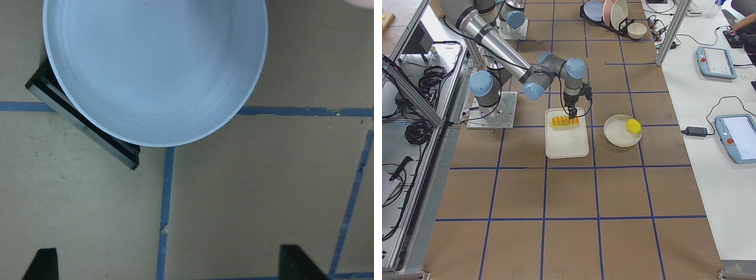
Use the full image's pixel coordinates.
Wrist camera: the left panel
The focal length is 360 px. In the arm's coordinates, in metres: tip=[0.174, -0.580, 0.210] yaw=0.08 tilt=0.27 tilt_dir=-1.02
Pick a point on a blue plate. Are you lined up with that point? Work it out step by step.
Blue plate: pixel (154, 39)
Where the gripper would land: (126, 123)
Gap right in the picture ≈ 0.030 m
Gap up in the picture ≈ 0.071 m
Picture right, in the arm's axes = (cos(yaw), sin(yaw)) = (cos(0.08), sin(0.08)) = (0.997, 0.080)
Picture up, in the arm's axes = (-sin(yaw), cos(yaw)) = (-0.080, 0.997)
Move = gap right × picture right + gap up × picture up = 0.030 × (0.997, 0.080) + 0.071 × (-0.080, 0.997) = (0.024, 0.073) m
Goal = tip + move = (0.174, -0.580) + (0.024, 0.073) = (0.198, -0.507) m
Length of the move = √(0.024² + 0.073²) = 0.077 m
Lined up (within 0.02 m)? 0.077 ≥ 0.02, so no
